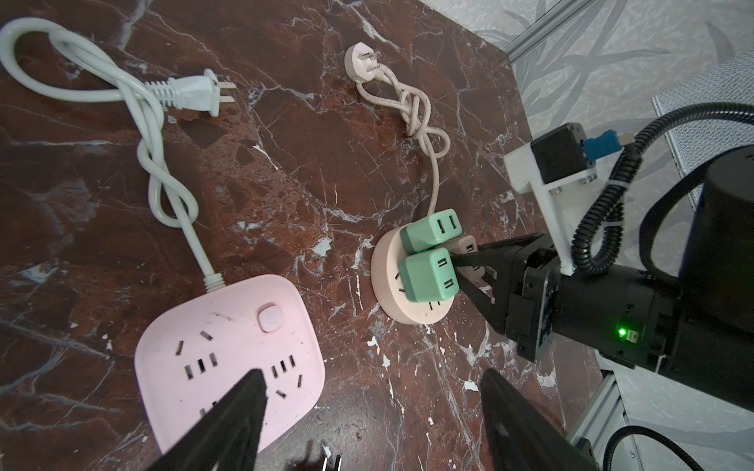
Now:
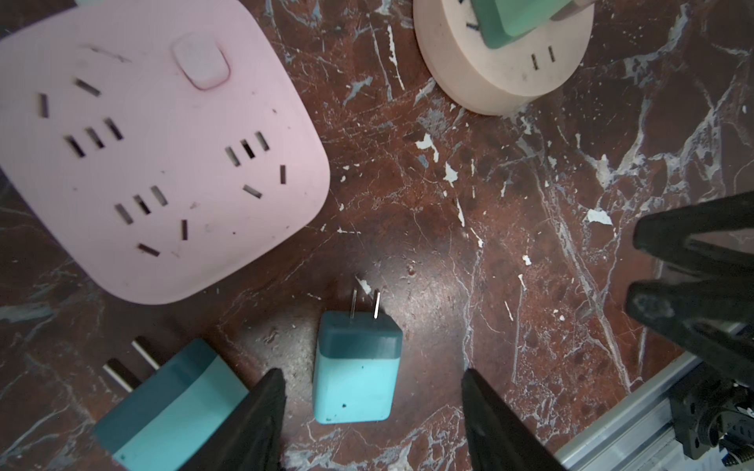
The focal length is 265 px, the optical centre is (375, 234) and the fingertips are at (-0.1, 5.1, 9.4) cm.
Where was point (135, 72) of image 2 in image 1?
[234, 326]
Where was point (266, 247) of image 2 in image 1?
[282, 431]
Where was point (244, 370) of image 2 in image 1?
out of view
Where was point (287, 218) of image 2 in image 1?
[297, 410]
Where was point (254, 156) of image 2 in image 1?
[286, 370]
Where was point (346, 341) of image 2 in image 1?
out of view
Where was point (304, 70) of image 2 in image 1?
[309, 300]
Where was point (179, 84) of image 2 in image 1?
[255, 330]
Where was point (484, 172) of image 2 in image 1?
[405, 359]
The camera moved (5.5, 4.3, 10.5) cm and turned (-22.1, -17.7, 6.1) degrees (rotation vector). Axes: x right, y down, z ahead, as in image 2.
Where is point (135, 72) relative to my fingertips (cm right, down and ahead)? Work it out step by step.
In image 1: (234, 326)
Lens distortion: small
Corrected for the turn = (234, 326) rotated by (22.1, 17.7, -6.1) degrees = (336, 224)
Shift in x = 336 - 135 = 201 px
Pixels from centre = 336 - 375 = -39 px
Depth = (focal length · move right - pixels from centre · move ahead) / shift = (265 · 5.5 - (-39) · 10.5) / 201 = (1457.5 - (-409.5)) / 201 = 1867 / 201 = 9.3 cm
Right of the camera ≈ -8.5 cm
Down from the camera ≈ -5.3 cm
From the fingertips = (right, down, depth) - fingertips = (-8.5, -5.3, 9.3) - (-0.1, 5.1, 9.4) = (-8.4, -10.4, -0.1) cm
Would closing now pinch that exact spot? no
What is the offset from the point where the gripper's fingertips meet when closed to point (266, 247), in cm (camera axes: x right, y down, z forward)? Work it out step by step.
In image 1: (282, 431)
Lens distortion: small
Corrected for the turn = (282, 431) rotated by (22.1, 17.7, -6.1) degrees = (388, 301)
Shift in x = 388 - 266 = 122 px
Pixels from centre = 388 - 375 = 13 px
Depth = (focal length · move right - pixels from centre · move ahead) / shift = (265 · 5.5 - 13 · 10.5) / 122 = (1457.5 - 136.5) / 122 = 1321 / 122 = 10.8 cm
Right of the camera = (x - centre x) · depth / focal length = (266 - 375) · 10.8 / 265 = -4.4 cm
Down from the camera = (y - centre y) · depth / focal length = (247 - 234) · 10.8 / 265 = 0.5 cm
From the fingertips = (right, down, depth) - fingertips = (-4.4, 0.5, 10.8) - (-0.1, 5.1, 9.4) = (-4.3, -4.6, 1.4) cm
Would closing now pinch that exact spot? no
